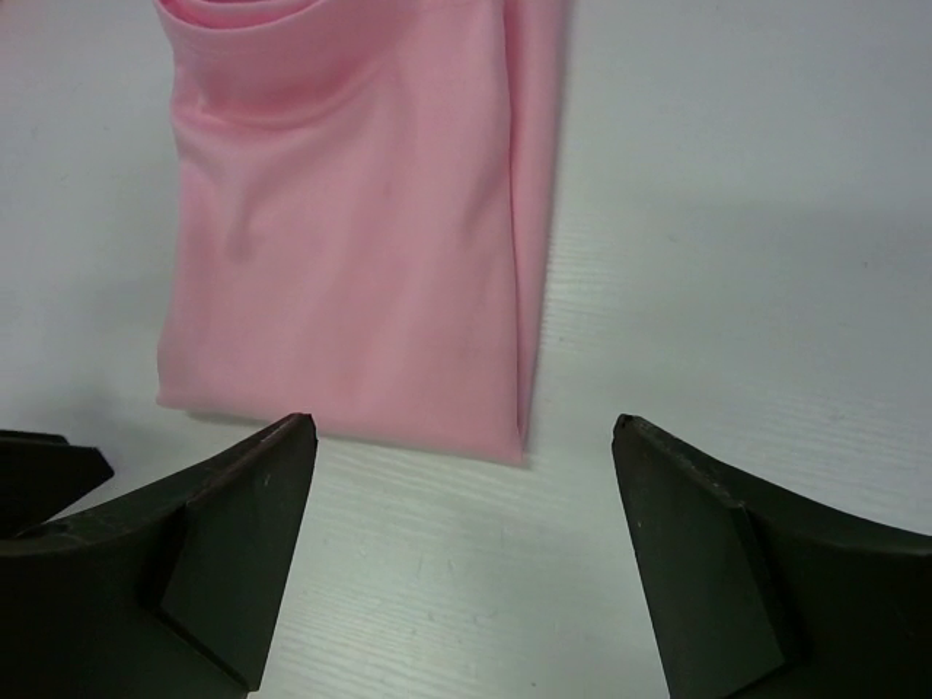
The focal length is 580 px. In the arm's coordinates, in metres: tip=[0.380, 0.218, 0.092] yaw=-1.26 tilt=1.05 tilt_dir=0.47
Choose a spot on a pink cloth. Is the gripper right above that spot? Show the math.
Pink cloth: at (367, 139)
Where the gripper would land: (520, 435)
Offset right in the image ≈ -0.059 m
Offset up in the image ≈ 0.125 m
Image right, in the arm's axes = (cos(yaw), sin(yaw)) = (cos(-1.26), sin(-1.26)) = (0.306, -0.952)
Image up, in the arm's axes = (-sin(yaw), cos(yaw)) = (0.952, 0.306)
Move = offset right * image right + offset up * image up = -0.059 * (0.306, -0.952) + 0.125 * (0.952, 0.306) = (0.101, 0.094) m
New position = tip + move = (0.380, 0.218) + (0.101, 0.094) = (0.481, 0.312) m
Length of the move = sqrt(0.101^2 + 0.094^2) = 0.138 m
Lined up (within 0.02 m)? 0.138 >= 0.02, so no
